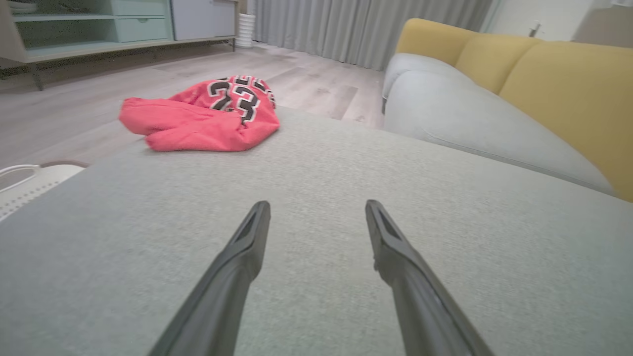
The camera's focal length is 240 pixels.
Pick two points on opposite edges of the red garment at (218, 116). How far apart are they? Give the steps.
Physical size ≈ 21.8 cm
Endpoints: (131, 131), (274, 107)
Size in the image = √((274 − 131)² + (131 − 107)²) = 145 px
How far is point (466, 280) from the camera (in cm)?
20.5
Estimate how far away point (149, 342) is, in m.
0.149
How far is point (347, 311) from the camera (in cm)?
17.6
